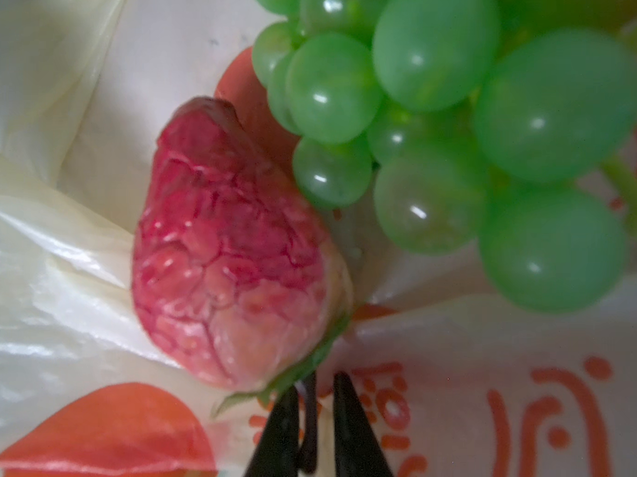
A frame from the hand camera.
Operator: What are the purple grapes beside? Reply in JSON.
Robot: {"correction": "the grapes are green, not purple", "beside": "a strawberry"}
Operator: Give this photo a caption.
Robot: A strawberry and a bunch of green grapes rest on a white plastic bag with red printing.
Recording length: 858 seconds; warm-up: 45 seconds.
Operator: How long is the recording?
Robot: The recording is 858 seconds long.
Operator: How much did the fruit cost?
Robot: Can't tell from the photo.
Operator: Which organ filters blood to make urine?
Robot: The kidneys.
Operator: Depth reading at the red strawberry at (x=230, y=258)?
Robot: 2.5 in
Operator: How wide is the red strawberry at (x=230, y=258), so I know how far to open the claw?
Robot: 1.7 in
